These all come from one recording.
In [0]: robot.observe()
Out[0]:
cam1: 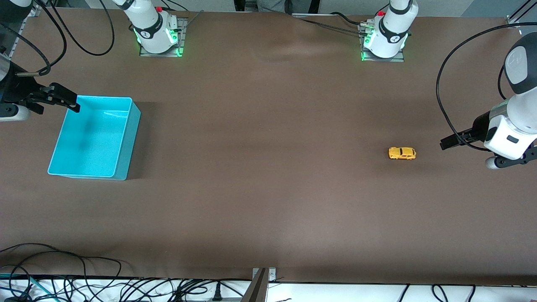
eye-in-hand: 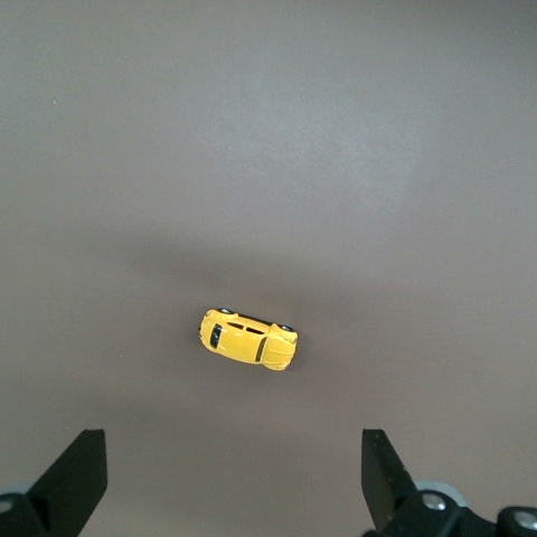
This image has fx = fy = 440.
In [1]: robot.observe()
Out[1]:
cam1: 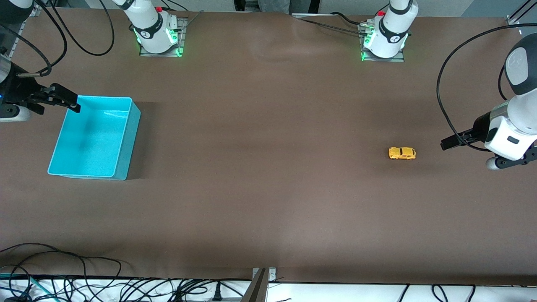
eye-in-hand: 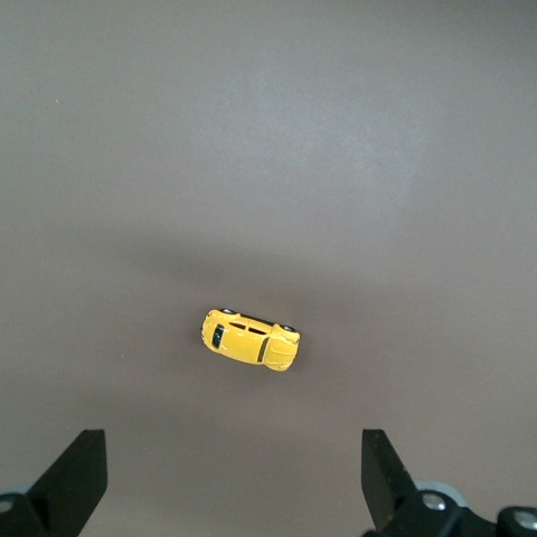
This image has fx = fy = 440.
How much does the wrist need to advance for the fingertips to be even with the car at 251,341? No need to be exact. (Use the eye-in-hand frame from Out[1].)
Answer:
285 mm
